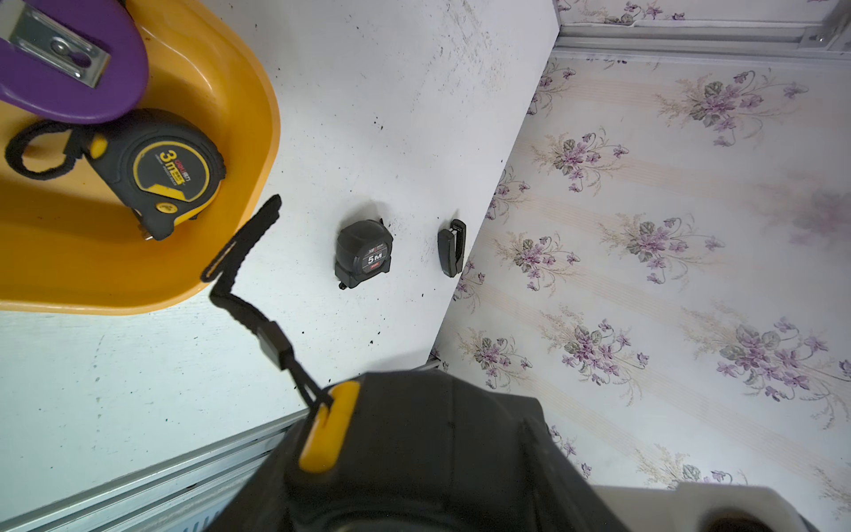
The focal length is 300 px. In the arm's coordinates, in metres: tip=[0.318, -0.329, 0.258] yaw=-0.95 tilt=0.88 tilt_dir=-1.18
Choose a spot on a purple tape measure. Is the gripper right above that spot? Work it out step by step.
Purple tape measure: pixel (72, 47)
Going straight down, the gripper lands at: (187, 213)
Gap right in the image ≈ -0.013 m
Gap up in the image ≈ 0.089 m
Image right, in the arm's axes = (cos(yaw), sin(yaw)) = (cos(-0.95), sin(-0.95)) = (0.582, -0.813)
Image up, in the arm's axes = (-sin(yaw), cos(yaw)) = (0.813, 0.582)
Move = gap right * image right + gap up * image up = -0.013 * (0.582, -0.813) + 0.089 * (0.813, 0.582) = (0.065, 0.062) m
Target = tip + move = (0.318, -0.329) + (0.065, 0.062) = (0.383, -0.267) m
Length of the move = sqrt(0.065^2 + 0.062^2) = 0.090 m
Lined up (within 0.02 m)? 0.090 >= 0.02, so no
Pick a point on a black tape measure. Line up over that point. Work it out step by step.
Black tape measure: pixel (155, 158)
Going straight down, the gripper lands at: (187, 213)
Gap right in the image ≈ -0.003 m
Gap up in the image ≈ 0.037 m
Image right, in the arm's axes = (cos(yaw), sin(yaw)) = (cos(-0.95), sin(-0.95)) = (0.582, -0.813)
Image up, in the arm's axes = (-sin(yaw), cos(yaw)) = (0.813, 0.582)
Move = gap right * image right + gap up * image up = -0.003 * (0.582, -0.813) + 0.037 * (0.813, 0.582) = (0.028, 0.024) m
Target = tip + move = (0.318, -0.329) + (0.028, 0.024) = (0.346, -0.305) m
Length of the move = sqrt(0.028^2 + 0.024^2) = 0.037 m
Lined up already (within 0.02 m)? 0.037 >= 0.02, so no
